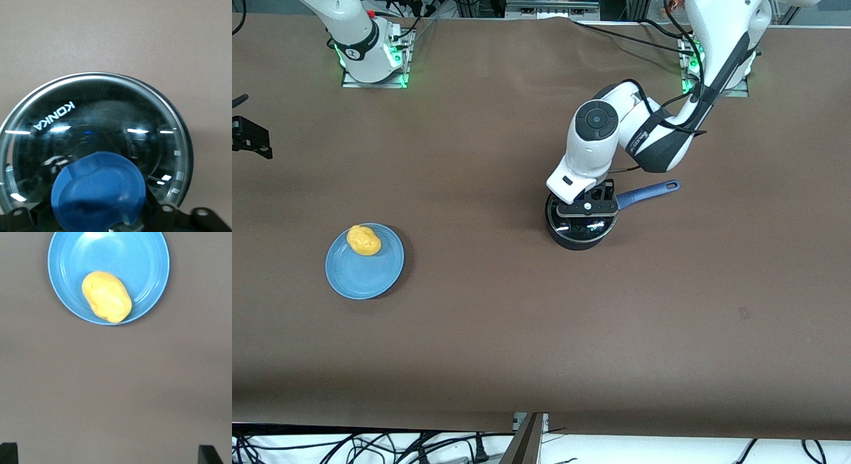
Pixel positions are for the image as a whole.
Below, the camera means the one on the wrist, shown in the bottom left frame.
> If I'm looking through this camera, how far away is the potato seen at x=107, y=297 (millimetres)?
The depth is 485 mm.
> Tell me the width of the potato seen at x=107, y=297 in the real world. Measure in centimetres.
My estimate is 6.3 cm.
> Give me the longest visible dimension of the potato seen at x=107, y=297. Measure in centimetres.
Best guess, 9.0 cm.
